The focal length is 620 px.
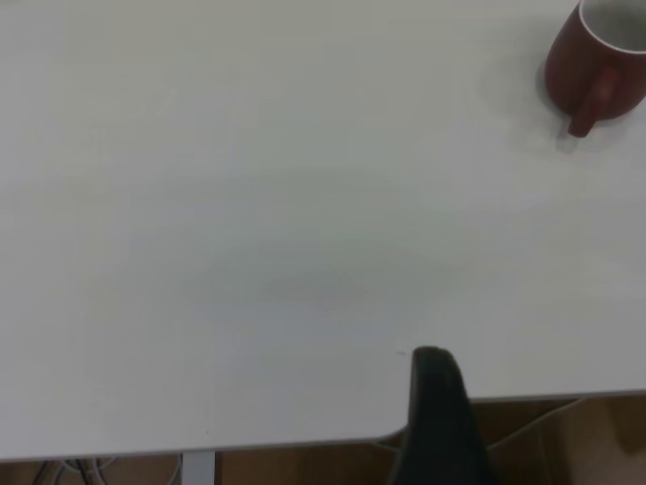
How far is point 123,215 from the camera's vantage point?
0.526 m

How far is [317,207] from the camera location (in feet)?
1.746

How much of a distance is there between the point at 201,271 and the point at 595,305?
317 mm

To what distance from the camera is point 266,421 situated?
45.5 centimetres

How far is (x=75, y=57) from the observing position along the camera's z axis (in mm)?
599

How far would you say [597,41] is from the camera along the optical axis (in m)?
0.499

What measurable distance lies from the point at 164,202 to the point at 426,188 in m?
0.227

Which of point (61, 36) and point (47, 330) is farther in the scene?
point (61, 36)

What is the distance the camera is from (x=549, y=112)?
1.895 ft

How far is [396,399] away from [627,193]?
50.9cm

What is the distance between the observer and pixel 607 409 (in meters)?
1.289

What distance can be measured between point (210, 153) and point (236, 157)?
0.024 m

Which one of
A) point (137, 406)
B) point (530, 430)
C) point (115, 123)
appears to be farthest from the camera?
point (530, 430)

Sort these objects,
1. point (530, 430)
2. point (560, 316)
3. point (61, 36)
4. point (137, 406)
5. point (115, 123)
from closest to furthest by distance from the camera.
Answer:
point (137, 406), point (560, 316), point (115, 123), point (61, 36), point (530, 430)

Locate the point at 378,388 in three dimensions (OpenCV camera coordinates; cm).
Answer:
(3.6, 10.5, 46.6)

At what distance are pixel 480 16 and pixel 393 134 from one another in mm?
171

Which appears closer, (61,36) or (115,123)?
(115,123)

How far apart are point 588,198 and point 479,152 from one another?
0.101m

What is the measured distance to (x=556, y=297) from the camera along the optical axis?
1.639 feet

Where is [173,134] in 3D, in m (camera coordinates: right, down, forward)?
(-0.142, -0.104, 0.562)

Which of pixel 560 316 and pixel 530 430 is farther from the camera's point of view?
pixel 530 430

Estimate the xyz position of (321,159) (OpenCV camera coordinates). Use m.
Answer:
(-0.008, -0.081, 0.553)

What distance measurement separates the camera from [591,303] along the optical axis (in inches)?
19.60
